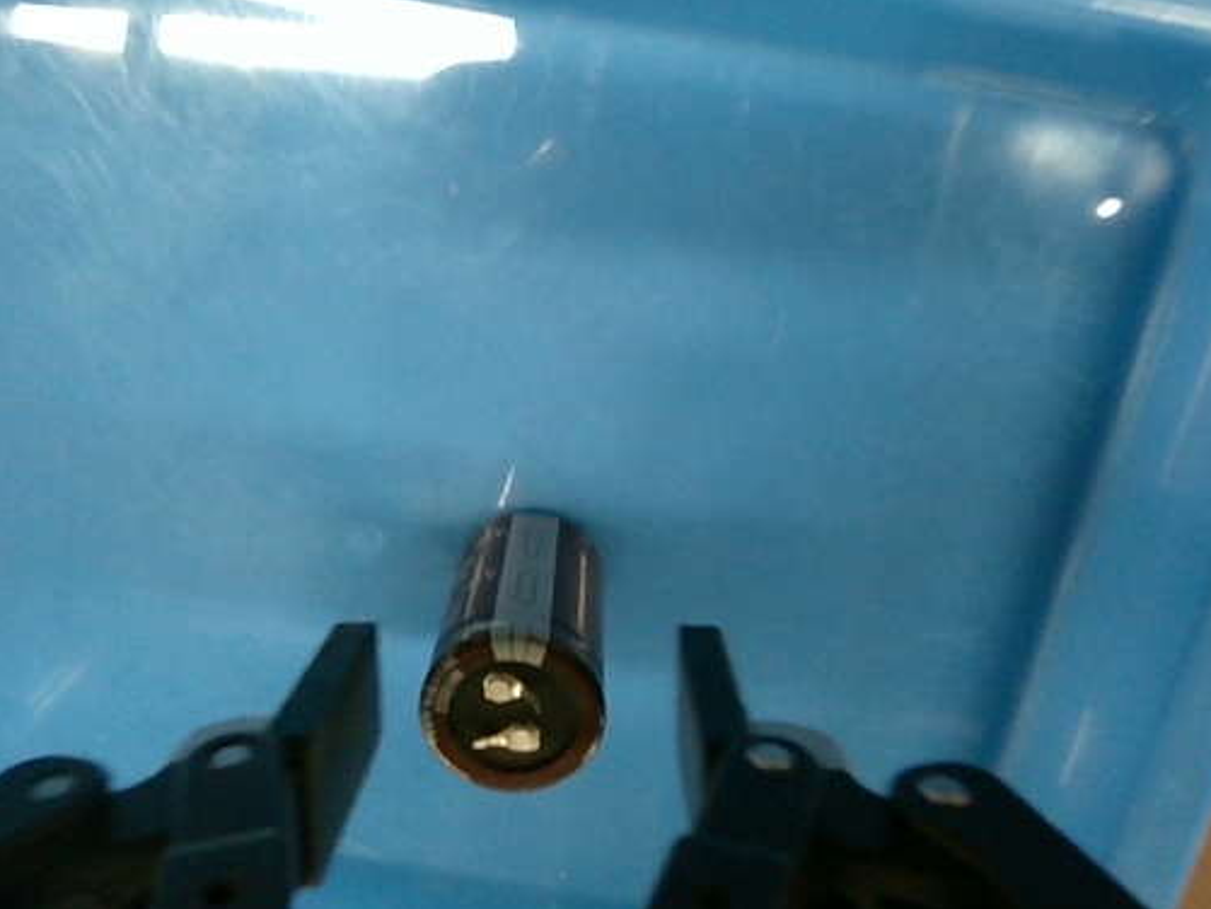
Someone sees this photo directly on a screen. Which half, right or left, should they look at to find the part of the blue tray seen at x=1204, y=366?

right

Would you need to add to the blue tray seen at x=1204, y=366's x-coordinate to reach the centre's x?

no

